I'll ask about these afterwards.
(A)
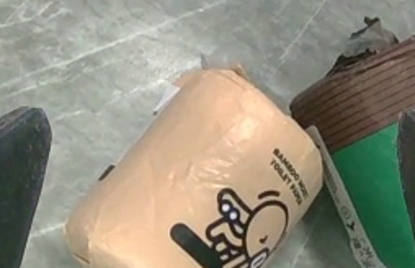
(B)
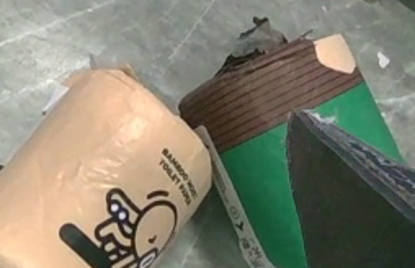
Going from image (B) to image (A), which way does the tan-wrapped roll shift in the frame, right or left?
right
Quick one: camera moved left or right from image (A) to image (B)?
right
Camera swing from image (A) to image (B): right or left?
right
